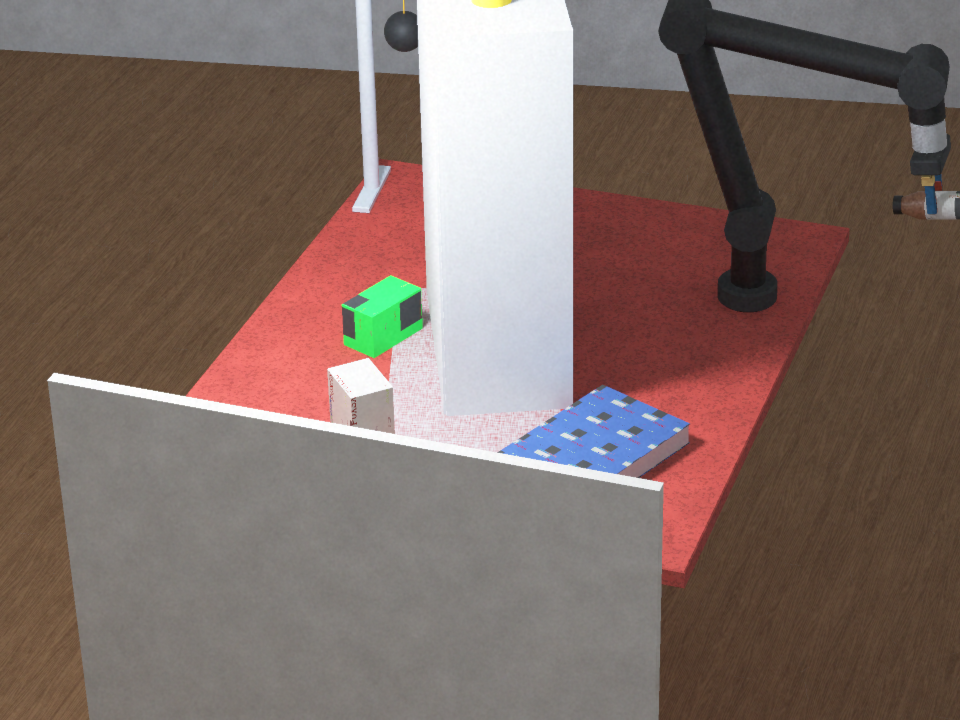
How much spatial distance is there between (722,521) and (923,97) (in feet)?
4.632

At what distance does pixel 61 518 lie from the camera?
5303 millimetres

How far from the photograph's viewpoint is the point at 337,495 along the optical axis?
3619mm

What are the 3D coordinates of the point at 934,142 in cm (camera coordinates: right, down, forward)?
(70.2, -33.6, 410.6)

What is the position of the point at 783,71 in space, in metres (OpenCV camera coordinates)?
(0.777, -0.739, 6.810)

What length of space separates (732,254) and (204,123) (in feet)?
9.047

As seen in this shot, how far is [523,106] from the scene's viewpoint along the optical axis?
149.60 inches

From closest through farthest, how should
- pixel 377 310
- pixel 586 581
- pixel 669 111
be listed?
pixel 586 581, pixel 377 310, pixel 669 111

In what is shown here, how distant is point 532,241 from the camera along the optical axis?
3917mm

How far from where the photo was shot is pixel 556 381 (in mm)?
4049

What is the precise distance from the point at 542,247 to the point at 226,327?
2.104 m

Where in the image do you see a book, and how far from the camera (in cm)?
(605,435), 394.8 cm

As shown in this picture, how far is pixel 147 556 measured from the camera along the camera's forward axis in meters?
3.796

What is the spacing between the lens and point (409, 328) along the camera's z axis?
4.257 m

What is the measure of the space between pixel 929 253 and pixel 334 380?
2624 mm

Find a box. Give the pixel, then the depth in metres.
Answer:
(382, 316), 4.191 metres

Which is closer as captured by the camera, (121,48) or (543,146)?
(543,146)

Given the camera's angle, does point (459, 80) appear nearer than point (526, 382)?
Yes

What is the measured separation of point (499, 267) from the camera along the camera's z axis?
3936 millimetres
